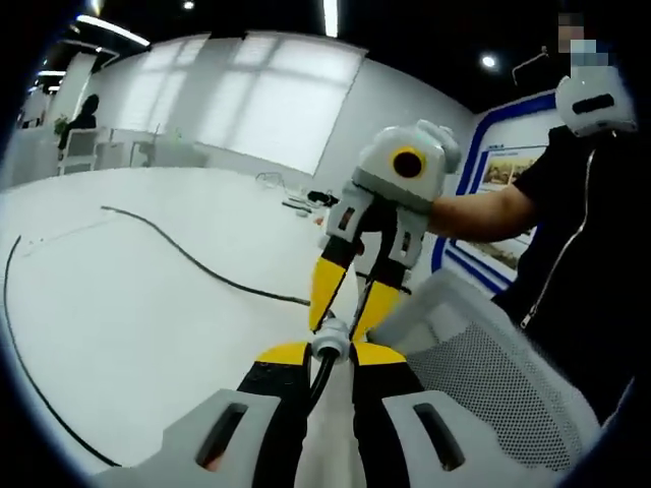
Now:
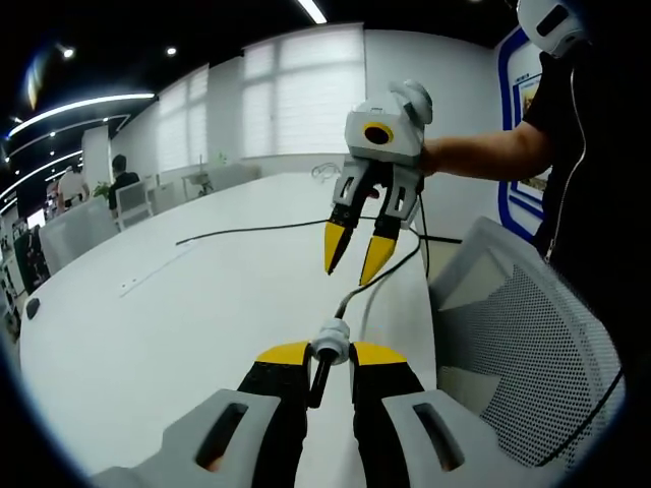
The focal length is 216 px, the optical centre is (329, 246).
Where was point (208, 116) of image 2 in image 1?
[183, 86]
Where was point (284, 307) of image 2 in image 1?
[197, 328]
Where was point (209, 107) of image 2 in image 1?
[188, 77]
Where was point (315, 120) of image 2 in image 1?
[279, 127]
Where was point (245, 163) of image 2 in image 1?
[197, 147]
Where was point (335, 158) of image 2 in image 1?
[283, 170]
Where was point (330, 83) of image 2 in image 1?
[308, 97]
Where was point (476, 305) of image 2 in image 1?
[425, 363]
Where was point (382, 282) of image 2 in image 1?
hidden
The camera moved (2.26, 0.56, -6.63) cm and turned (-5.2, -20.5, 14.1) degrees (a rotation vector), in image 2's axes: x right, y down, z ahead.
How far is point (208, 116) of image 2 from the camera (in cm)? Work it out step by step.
Same point in image 1: (183, 86)
Lens distortion: too large to triangulate
Depth ≈ 252.0 cm
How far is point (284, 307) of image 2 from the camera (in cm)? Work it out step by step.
Same point in image 1: (197, 328)
Lens distortion: too large to triangulate
Depth ≈ 31.9 cm
